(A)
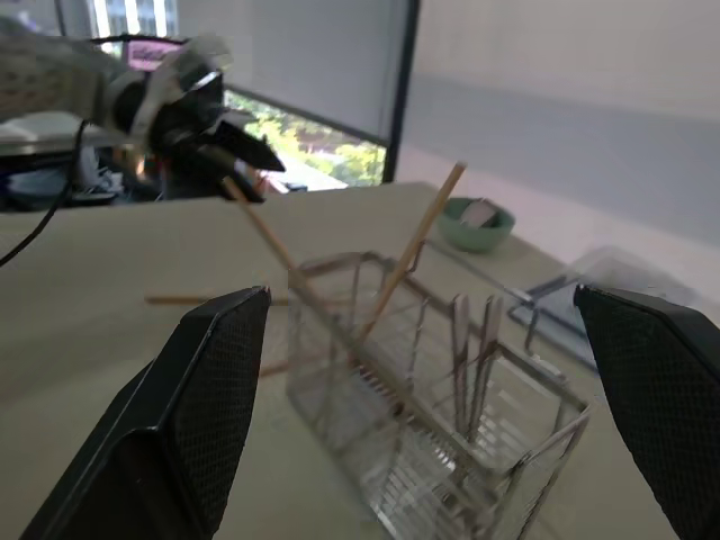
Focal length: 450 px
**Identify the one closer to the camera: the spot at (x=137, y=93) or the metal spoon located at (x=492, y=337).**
metal spoon located at (x=492, y=337)

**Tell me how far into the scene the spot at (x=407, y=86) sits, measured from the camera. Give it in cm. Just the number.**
107.6

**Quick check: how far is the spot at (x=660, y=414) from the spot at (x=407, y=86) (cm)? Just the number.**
111.0

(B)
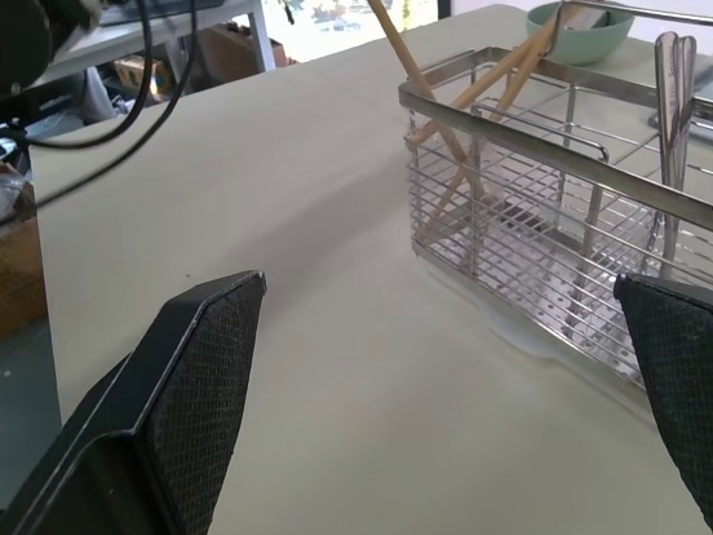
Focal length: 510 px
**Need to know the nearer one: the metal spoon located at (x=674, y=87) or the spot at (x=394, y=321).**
metal spoon located at (x=674, y=87)

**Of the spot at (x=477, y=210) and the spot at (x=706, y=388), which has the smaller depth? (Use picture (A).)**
spot at (x=706, y=388)

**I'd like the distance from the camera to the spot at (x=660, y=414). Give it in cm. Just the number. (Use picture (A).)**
7.4

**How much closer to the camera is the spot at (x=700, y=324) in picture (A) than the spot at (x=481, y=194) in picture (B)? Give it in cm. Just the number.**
22.8

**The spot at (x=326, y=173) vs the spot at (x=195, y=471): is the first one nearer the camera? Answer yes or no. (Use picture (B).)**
no

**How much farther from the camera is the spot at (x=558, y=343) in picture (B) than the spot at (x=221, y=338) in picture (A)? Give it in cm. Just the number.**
23.4

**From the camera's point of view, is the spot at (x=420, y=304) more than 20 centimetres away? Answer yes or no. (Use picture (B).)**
yes

